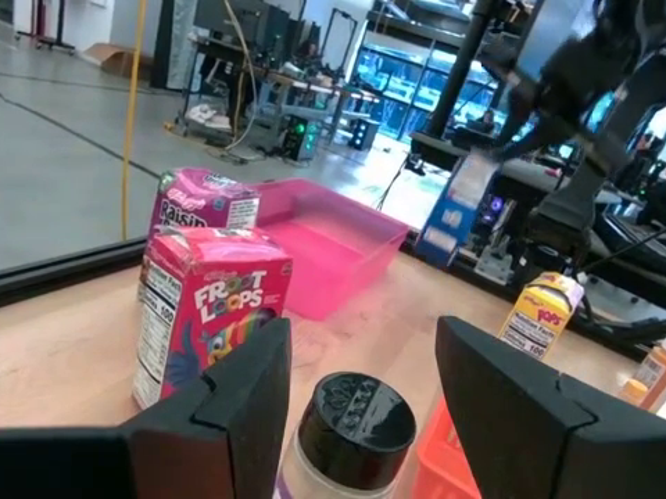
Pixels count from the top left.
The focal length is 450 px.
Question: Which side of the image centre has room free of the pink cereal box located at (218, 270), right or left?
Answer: Right.

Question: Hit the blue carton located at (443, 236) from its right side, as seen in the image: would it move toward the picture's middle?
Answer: Yes.

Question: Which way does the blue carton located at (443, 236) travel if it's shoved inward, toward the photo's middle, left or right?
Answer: Left.

